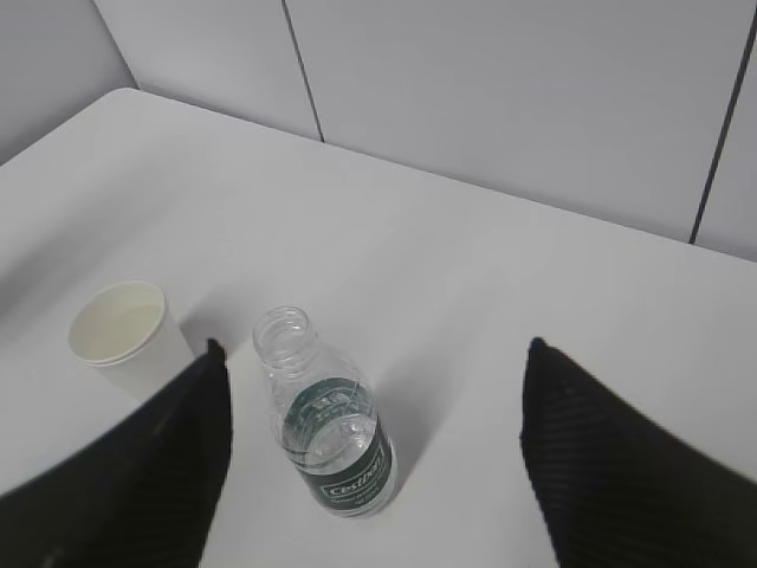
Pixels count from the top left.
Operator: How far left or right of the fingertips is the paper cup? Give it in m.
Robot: Close to 0.185 m to the left.
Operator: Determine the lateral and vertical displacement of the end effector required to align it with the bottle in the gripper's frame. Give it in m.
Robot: 0.022 m to the left and 0.137 m down, then it's aligned.
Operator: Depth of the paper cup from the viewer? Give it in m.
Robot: Around 0.442 m.
